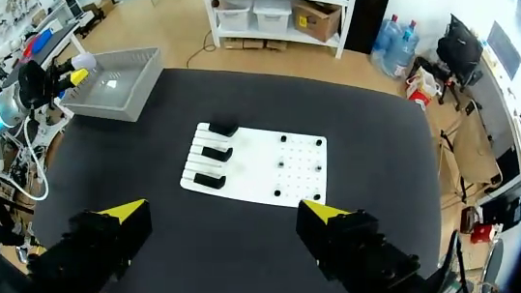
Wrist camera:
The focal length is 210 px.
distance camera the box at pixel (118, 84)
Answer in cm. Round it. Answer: 62 cm
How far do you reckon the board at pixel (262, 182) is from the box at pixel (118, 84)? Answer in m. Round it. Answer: 0.57 m
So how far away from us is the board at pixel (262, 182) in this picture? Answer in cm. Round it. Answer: 39 cm
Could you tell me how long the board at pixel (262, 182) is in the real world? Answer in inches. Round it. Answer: 12 in
